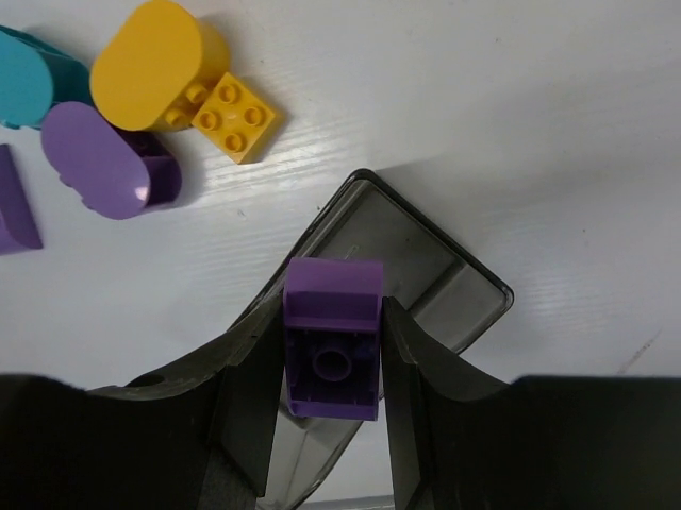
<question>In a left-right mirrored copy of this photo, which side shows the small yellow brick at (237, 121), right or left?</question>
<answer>Right</answer>
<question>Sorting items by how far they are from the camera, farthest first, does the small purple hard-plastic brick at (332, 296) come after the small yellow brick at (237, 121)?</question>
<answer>Yes</answer>
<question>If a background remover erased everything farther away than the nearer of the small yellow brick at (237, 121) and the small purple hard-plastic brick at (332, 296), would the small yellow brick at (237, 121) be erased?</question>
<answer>Yes</answer>
